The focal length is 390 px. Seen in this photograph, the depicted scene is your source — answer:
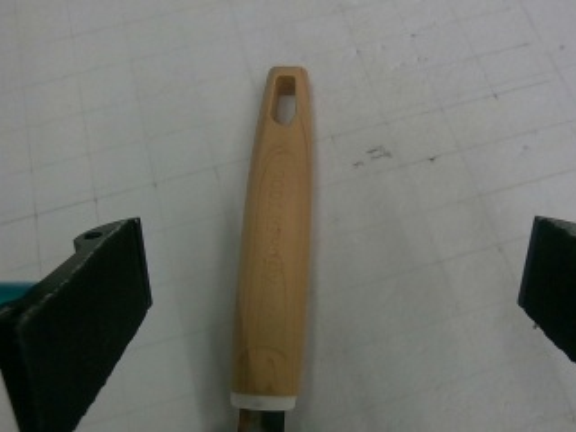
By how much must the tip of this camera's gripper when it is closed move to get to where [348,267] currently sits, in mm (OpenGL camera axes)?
(12, -12, -29)

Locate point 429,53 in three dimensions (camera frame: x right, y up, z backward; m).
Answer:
(0.060, 0.069, -0.165)

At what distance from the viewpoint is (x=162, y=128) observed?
0.159m

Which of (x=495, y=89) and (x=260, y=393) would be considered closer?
(x=260, y=393)

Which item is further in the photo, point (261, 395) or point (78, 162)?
point (78, 162)

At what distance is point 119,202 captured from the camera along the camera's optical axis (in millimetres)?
151

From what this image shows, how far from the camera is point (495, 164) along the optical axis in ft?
0.493

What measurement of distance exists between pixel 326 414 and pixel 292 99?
0.379 feet

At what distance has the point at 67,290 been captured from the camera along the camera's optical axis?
0.217 feet

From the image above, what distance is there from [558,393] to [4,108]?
23.5 centimetres

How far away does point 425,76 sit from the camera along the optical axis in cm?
16.2

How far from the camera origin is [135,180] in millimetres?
153

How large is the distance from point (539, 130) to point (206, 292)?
0.144 metres

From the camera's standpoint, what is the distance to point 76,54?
170mm

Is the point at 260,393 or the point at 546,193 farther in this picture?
the point at 546,193

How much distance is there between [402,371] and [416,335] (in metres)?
0.013

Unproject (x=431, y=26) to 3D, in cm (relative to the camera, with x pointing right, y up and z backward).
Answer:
(6.2, 8.3, -16.9)

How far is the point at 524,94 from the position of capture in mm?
158

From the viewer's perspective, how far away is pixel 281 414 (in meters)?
0.121

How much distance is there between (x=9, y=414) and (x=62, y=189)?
0.080 m

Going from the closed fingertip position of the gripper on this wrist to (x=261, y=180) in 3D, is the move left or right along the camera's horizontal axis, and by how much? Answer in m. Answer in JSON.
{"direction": "left", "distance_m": 0.019}

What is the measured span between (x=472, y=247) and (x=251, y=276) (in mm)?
81

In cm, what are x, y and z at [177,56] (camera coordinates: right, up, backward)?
(-4.8, 6.9, -16.8)

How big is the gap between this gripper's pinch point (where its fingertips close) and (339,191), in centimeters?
4.1

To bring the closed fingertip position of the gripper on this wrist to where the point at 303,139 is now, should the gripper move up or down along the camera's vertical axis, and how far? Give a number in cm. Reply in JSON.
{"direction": "up", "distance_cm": 3.4}
